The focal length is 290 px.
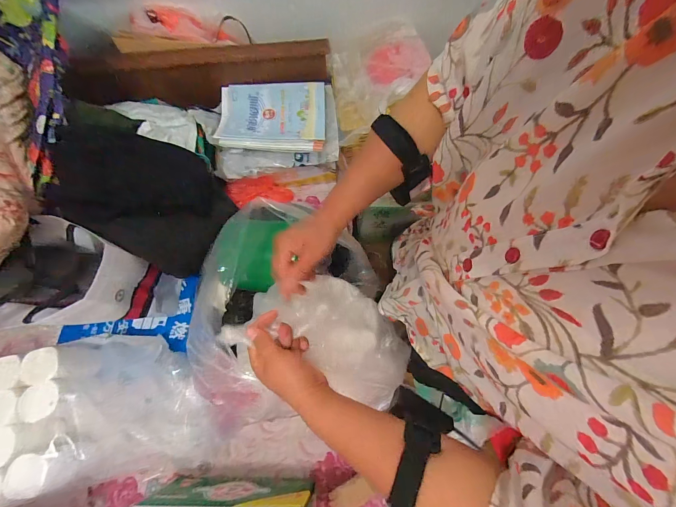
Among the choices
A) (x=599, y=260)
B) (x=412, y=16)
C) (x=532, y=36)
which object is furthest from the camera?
(x=412, y=16)

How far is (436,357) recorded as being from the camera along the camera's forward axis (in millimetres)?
391

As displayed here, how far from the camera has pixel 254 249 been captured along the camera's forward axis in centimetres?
61.4

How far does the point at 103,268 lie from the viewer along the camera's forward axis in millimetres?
620

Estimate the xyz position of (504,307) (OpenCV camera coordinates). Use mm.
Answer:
(122, 40, 214)

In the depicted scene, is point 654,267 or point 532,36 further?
point 532,36

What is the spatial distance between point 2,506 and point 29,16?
1059 millimetres

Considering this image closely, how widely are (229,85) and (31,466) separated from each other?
3.443 ft

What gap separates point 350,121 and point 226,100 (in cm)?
38.9

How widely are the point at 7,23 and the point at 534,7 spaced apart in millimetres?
1072

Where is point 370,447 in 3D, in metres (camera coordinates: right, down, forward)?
(0.032, 0.192, 0.289)

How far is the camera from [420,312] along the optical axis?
0.401 meters

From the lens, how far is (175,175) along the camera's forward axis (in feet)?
2.465

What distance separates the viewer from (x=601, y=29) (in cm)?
17.9

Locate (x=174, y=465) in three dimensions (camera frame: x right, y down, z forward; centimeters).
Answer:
(-38.7, 50.0, 69.0)

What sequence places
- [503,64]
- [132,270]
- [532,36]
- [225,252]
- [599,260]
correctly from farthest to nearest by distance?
[132,270], [225,252], [503,64], [532,36], [599,260]

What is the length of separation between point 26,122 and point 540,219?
101.1 cm

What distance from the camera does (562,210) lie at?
184 mm

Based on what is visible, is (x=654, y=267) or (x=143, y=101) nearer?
(x=654, y=267)

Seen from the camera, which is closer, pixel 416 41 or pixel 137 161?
pixel 137 161

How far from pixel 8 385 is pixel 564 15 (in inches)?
44.18

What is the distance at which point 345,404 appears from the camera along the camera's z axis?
322 mm

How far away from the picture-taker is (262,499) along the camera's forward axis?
56.3 cm
